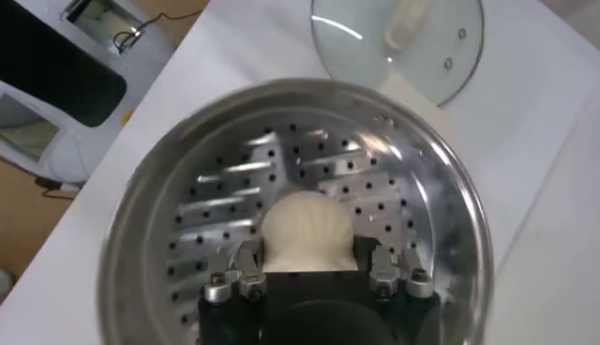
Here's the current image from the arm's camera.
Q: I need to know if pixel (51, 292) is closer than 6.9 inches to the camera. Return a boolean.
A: False
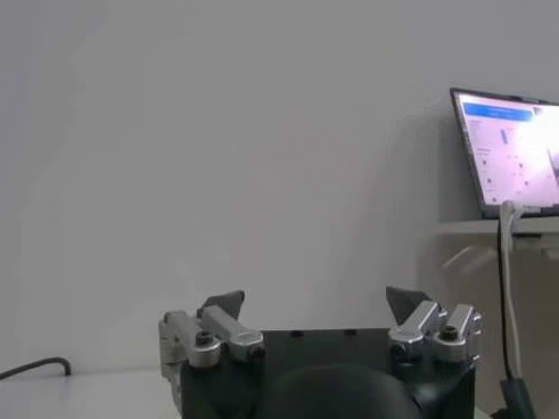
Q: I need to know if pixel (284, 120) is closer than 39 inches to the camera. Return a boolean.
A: True
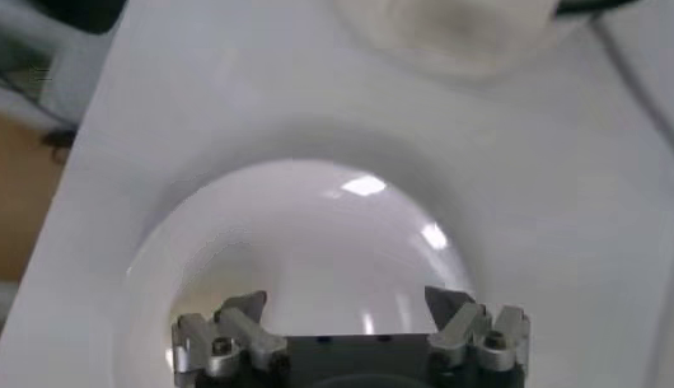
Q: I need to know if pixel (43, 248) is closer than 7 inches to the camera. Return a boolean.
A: False
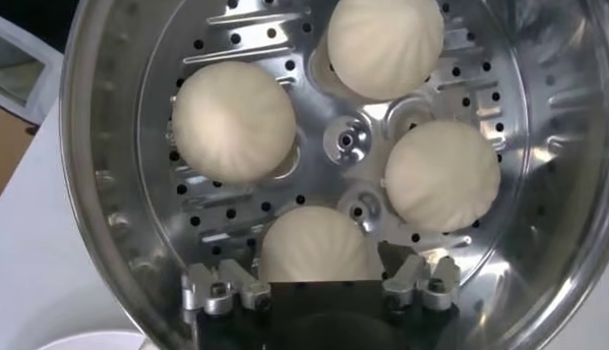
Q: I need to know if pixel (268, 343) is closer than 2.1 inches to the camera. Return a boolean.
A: False
